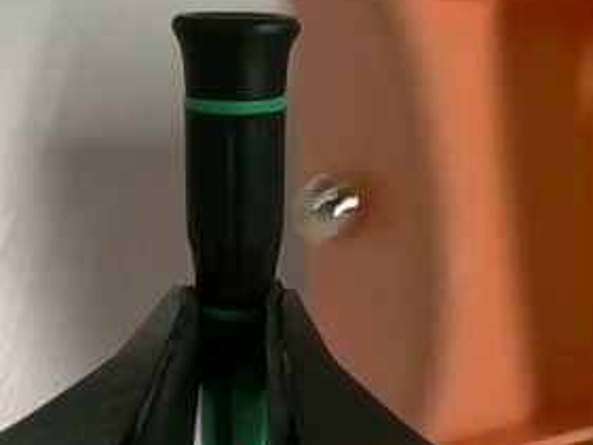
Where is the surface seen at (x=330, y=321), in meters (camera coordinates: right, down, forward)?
(0.012, 0.035, 0.290)

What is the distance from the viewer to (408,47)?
0.25 metres

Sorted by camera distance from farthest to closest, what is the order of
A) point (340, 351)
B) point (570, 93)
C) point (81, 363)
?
1. point (81, 363)
2. point (570, 93)
3. point (340, 351)

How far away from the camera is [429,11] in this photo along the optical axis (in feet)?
1.10

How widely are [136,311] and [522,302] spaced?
8.04 inches

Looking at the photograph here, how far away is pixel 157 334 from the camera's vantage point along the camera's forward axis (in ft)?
0.39

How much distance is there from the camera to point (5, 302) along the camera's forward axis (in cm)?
40.8

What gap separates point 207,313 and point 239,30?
4.8cm

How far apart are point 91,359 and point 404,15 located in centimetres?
26.0

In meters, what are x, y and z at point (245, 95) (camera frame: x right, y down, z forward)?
(-0.008, -0.020, 0.131)

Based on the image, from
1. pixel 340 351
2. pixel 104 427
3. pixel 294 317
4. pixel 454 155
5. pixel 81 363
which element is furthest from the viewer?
pixel 81 363

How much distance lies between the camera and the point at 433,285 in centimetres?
24.5

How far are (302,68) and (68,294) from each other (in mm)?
197

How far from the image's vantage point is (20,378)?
0.41 m

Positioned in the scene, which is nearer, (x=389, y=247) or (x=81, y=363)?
(x=389, y=247)

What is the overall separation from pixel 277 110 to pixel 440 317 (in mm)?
126

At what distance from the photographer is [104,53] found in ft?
1.48

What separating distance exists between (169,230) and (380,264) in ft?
0.71

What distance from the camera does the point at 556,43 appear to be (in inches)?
14.36

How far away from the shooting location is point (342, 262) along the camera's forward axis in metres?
0.28

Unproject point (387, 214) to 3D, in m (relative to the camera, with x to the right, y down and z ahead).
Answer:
(0.028, -0.003, 0.261)

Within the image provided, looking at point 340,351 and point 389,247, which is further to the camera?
point 340,351

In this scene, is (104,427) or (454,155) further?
(454,155)
